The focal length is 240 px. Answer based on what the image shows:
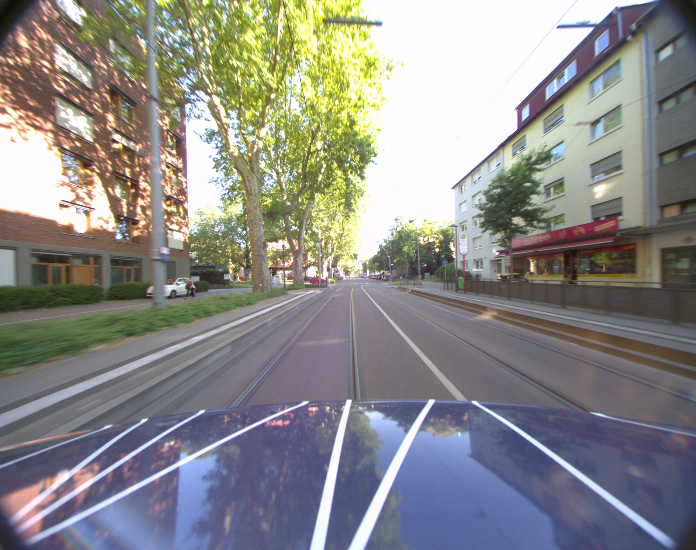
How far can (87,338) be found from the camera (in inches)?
187

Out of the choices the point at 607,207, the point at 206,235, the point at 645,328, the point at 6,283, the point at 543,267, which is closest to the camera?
the point at 645,328

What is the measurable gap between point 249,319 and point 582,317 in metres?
10.3

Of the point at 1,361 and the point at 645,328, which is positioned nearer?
the point at 1,361

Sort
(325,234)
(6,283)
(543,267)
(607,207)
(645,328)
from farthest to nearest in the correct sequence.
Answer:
(325,234) > (543,267) > (607,207) > (6,283) > (645,328)

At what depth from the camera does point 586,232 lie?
637 inches

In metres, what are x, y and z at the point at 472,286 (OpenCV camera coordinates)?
(7.33, 0.50, 14.60)

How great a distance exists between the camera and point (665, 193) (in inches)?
498

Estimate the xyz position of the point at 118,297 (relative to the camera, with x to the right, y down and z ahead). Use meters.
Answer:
(-14.99, 1.29, 15.88)

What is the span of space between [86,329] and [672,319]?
1291 cm

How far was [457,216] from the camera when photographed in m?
37.1

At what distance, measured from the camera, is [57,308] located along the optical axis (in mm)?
12406

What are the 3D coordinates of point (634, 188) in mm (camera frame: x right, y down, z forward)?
(16469, -5141, 14107)

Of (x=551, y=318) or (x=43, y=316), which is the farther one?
(x=43, y=316)

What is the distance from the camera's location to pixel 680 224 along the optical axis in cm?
1105

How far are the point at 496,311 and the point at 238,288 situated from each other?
29.4m

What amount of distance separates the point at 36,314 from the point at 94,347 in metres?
11.3

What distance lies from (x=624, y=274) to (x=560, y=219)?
7.77m

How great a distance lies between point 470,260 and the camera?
109ft

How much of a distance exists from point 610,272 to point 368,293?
16509 mm

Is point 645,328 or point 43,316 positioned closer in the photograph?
point 645,328

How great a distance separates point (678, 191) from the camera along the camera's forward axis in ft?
39.8

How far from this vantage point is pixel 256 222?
14549 millimetres
